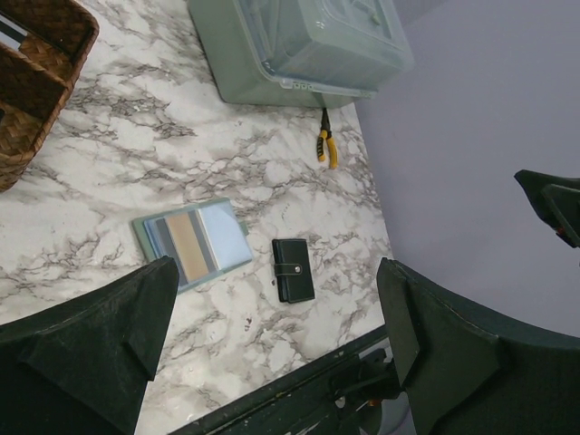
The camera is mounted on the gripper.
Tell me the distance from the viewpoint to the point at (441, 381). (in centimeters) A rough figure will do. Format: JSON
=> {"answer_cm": 9}
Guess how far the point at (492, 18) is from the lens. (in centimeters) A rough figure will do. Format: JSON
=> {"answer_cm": 80}
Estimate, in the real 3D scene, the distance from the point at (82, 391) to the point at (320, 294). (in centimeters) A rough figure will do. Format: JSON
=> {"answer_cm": 59}
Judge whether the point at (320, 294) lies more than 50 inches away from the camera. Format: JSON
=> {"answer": false}
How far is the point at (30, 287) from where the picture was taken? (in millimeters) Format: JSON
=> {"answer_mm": 331}
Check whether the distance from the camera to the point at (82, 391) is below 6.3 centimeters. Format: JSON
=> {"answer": false}
